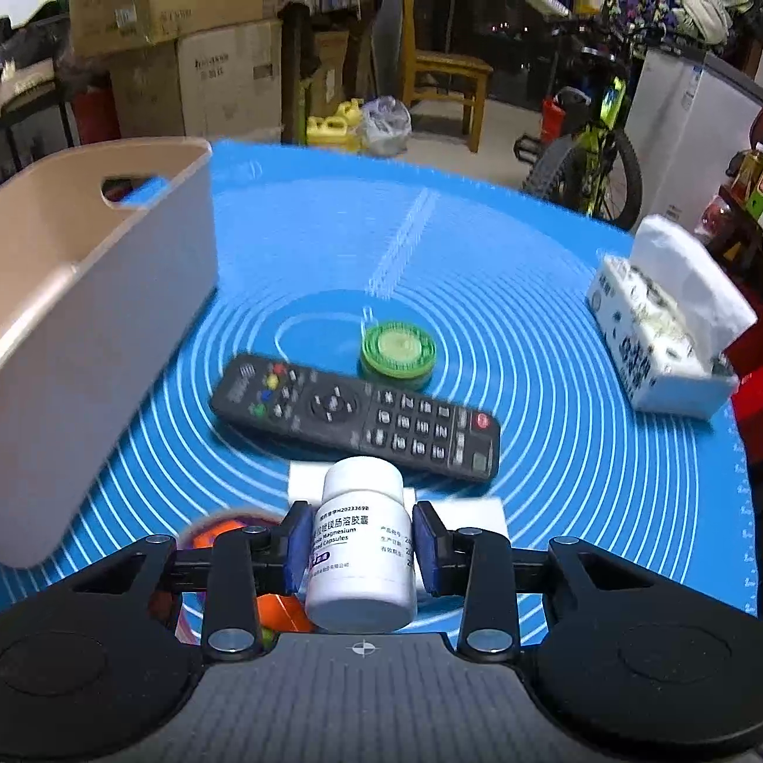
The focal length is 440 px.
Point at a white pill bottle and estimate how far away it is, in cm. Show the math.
Location: (360, 546)
Edges: (312, 544), (411, 544)
Size in pixels = 411 - 312 = 99 px
Real size ≈ 2.9 cm
Distance from the camera = focal length * real size / size in pixels = 440 * 2.9 / 99 = 12.9 cm
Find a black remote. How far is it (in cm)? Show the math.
Location: (354, 417)
Edges: (218, 383), (499, 452)
Size in pixels = sqrt((499 - 218)^2 + (452 - 383)^2) = 289 px
Real size ≈ 16.7 cm
Distance from the camera = focal length * real size / size in pixels = 440 * 16.7 / 289 = 25.4 cm
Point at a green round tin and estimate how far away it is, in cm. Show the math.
Location: (398, 352)
Edges: (361, 340), (436, 361)
Size in pixels = sqrt((436 - 361)^2 + (361 - 340)^2) = 78 px
Real size ≈ 5.0 cm
Distance from the camera = focal length * real size / size in pixels = 440 * 5.0 / 78 = 28.2 cm
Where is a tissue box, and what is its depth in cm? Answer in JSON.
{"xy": [665, 346], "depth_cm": 25.3}
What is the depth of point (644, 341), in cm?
26.4
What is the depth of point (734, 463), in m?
0.259
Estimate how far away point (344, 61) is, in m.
1.282
